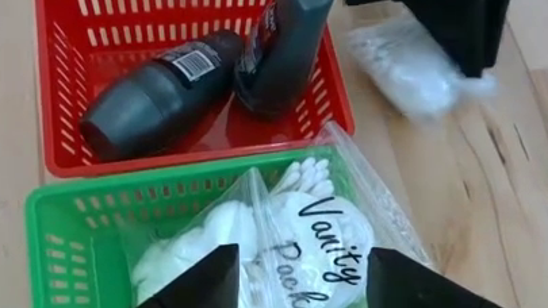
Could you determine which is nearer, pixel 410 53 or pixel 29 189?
pixel 29 189

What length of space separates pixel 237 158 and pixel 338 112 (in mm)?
63

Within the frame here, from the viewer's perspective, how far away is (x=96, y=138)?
22.5 cm

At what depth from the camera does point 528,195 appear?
0.308 m

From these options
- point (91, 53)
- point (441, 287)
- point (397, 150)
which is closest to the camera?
point (441, 287)

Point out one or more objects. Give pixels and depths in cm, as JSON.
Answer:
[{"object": "green basket", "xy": [72, 265], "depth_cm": 21.3}]

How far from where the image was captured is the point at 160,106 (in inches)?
9.34

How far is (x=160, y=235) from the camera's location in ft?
0.801

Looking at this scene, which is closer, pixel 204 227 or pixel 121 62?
pixel 204 227

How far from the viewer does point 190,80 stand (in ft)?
0.818

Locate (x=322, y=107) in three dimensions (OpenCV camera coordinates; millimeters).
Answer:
(28, -26, 256)

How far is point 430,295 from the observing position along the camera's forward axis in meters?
0.076

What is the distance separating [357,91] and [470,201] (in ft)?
0.350

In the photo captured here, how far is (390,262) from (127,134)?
0.171 metres

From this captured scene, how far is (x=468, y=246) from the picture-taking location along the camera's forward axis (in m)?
0.285

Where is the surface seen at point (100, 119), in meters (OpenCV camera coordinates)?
(-0.088, -0.017, 0.223)

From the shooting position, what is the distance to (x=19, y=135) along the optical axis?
257mm

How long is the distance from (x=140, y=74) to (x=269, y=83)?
72mm
